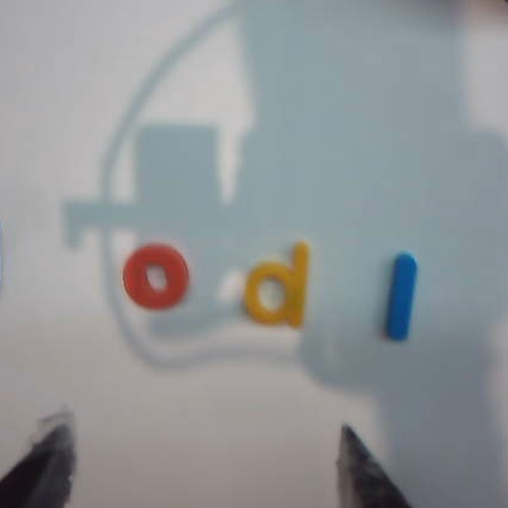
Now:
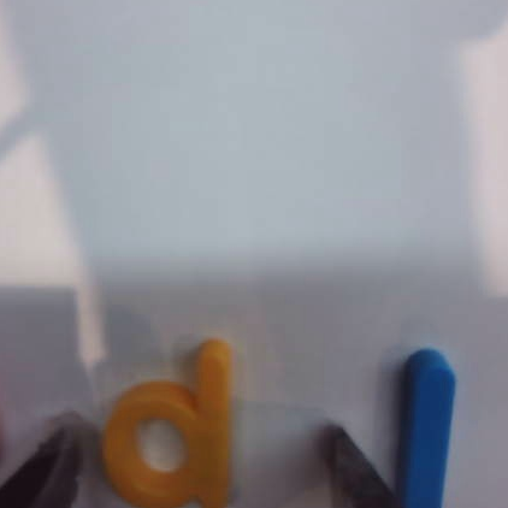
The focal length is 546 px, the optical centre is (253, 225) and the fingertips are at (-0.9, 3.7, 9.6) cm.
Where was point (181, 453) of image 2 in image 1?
[282, 298]
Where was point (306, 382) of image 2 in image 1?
[345, 266]
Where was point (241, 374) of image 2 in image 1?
[313, 261]
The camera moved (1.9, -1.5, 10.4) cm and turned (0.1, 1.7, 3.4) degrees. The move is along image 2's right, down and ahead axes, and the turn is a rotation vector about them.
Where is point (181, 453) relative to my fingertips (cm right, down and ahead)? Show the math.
Match in image 1: (282, 298)
Lens distortion: small
Corrected for the turn = (282, 298) rotated by (-0.1, -1.7, -3.4) degrees = (270, 298)
Parallax in y = 298 - 453 = -155 px
Pixels from centre = 298 - 225 = 73 px
Depth = (focal length * move down - pixels from centre * move ahead) / parallax = (546 * (-1.5) - 73 * 10.4) / (-155) = (-819 - 759.2) / (-155) = -1578.2 / (-155) = 10.2 cm
Right of the camera = (x - centre x) * depth / focal length = (181 - 253) * 10.2 / 546 = -1.3 cm
Down from the camera = (y - centre y) * depth / focal length = (453 - 225) * 10.2 / 546 = 4.3 cm
From the fingertips = (right, down, depth) - fingertips = (-1.3, 4.3, 10.2) - (-0.9, 3.7, 9.6) = (-0.4, 0.6, 0.6) cm
Is that point where the fingertips would close? yes
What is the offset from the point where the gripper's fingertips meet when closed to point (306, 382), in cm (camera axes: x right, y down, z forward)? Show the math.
Match in image 1: (345, 266)
Lens distortion: small
Corrected for the turn = (345, 266) rotated by (-0.1, -1.7, -3.4) degrees = (331, 262)
Parallax in y = 262 - 382 = -120 px
Pixels from centre = 262 - 225 = 37 px
Depth = (focal length * move down - pixels from centre * move ahead) / parallax = (546 * (-1.5) - 37 * 10.4) / (-120) = (-819 - 384.8) / (-120) = -1203.8 / (-120) = 10.0 cm
Right of the camera = (x - centre x) * depth / focal length = (306 - 253) * 10.0 / 546 = 1.0 cm
Down from the camera = (y - centre y) * depth / focal length = (382 - 225) * 10.0 / 546 = 2.9 cm
From the fingertips = (right, down, depth) - fingertips = (1.0, 2.9, 10.0) - (-0.9, 3.7, 9.6) = (1.9, -0.8, 0.4) cm
Is that point where the fingertips would close? maybe
